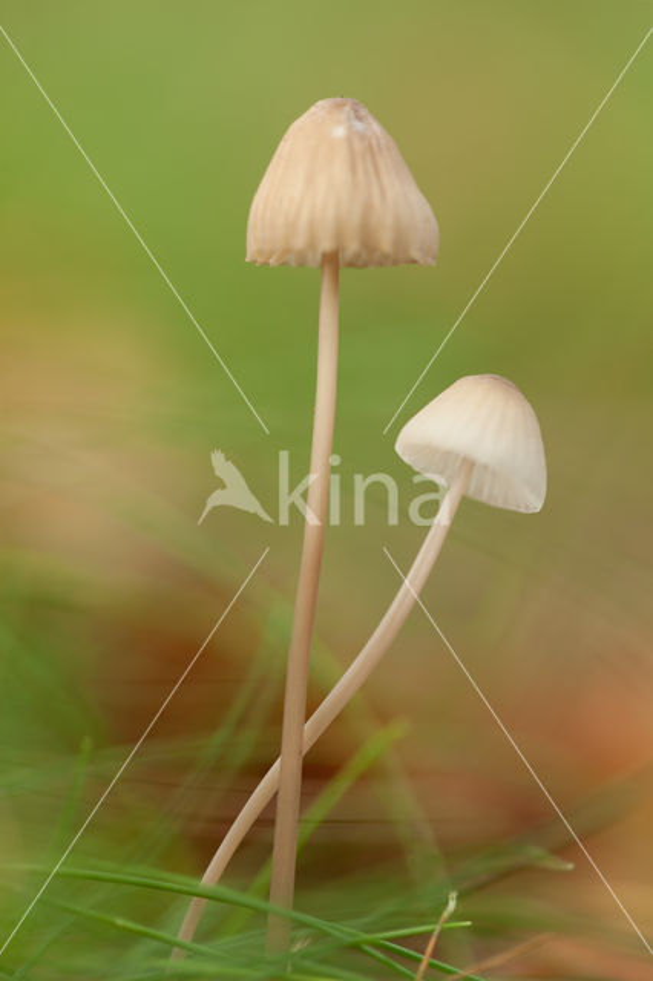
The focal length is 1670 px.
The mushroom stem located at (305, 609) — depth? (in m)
0.141

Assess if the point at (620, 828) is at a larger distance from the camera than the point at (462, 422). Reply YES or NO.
YES

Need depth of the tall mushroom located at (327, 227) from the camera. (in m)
0.133

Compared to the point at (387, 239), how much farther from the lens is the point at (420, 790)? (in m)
0.041

